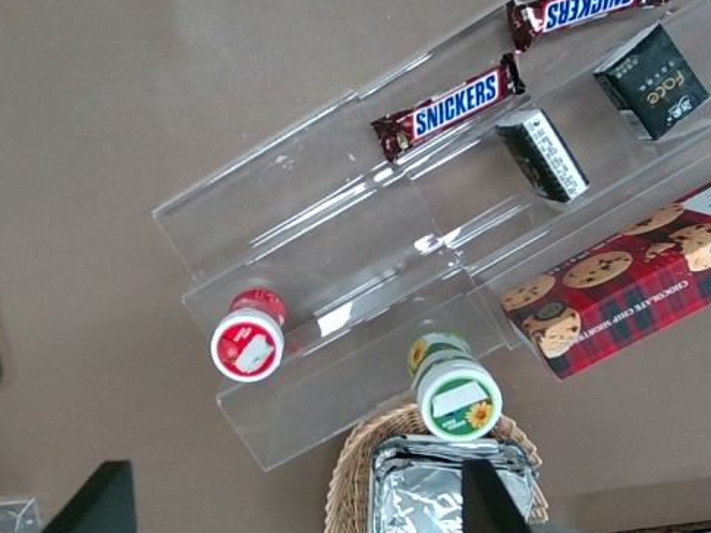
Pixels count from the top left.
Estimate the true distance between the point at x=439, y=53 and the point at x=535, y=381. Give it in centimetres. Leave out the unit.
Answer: 34
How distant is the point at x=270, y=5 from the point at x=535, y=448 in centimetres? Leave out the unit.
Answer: 51
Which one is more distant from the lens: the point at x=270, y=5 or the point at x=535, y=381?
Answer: point at x=535, y=381
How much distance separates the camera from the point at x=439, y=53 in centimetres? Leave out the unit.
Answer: 54
